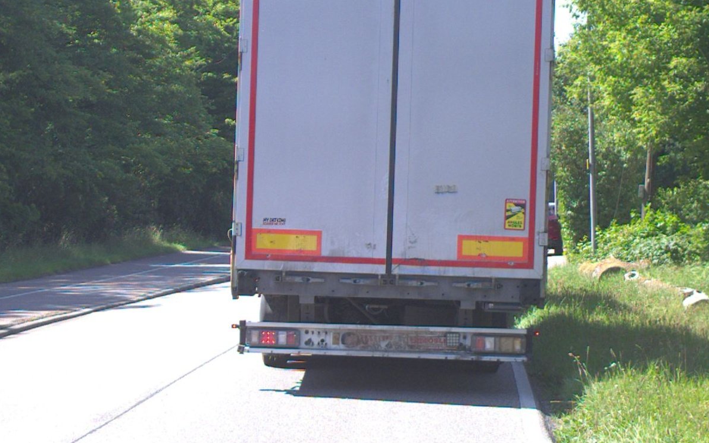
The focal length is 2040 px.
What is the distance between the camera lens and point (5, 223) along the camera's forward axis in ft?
185

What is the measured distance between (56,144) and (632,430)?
44.7m

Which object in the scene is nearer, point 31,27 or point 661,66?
point 661,66

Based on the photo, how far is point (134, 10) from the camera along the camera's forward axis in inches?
2535

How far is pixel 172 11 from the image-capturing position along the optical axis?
228 feet

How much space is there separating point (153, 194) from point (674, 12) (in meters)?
46.0

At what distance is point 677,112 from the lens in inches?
1352

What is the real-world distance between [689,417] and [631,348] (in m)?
5.40

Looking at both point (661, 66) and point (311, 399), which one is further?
point (661, 66)

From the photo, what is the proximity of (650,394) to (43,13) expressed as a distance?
1658 inches

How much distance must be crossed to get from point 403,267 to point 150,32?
49.1 m

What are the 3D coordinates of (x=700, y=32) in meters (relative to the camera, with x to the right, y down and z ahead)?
(5.85, -3.17, 34.63)

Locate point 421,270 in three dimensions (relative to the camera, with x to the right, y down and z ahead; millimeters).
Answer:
(520, 381, 15998)

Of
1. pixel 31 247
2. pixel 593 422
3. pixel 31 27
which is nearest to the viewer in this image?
pixel 593 422

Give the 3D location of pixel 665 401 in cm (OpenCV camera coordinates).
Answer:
(208, 120, 1375)

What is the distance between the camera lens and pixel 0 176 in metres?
51.5

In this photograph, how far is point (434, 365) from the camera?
53.5ft

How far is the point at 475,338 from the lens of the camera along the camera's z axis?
643 inches

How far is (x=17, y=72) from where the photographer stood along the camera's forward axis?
193 ft

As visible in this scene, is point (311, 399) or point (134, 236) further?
point (134, 236)

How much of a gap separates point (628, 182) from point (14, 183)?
611 inches

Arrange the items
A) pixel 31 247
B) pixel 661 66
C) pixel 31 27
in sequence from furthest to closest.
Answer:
pixel 31 27, pixel 31 247, pixel 661 66

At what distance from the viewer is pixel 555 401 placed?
16909 millimetres
